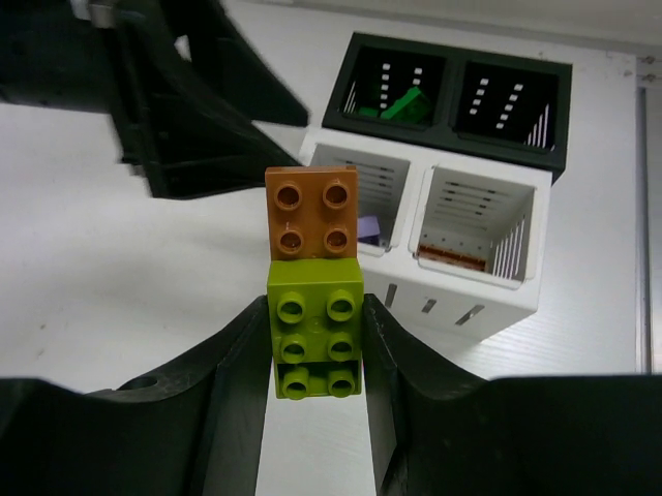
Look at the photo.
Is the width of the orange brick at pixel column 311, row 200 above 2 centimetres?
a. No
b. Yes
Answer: b. Yes
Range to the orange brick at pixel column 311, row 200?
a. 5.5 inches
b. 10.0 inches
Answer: a. 5.5 inches
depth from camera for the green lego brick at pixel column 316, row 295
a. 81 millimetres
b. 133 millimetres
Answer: b. 133 millimetres
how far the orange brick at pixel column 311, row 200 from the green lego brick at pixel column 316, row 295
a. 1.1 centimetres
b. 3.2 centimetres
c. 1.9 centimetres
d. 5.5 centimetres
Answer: b. 3.2 centimetres
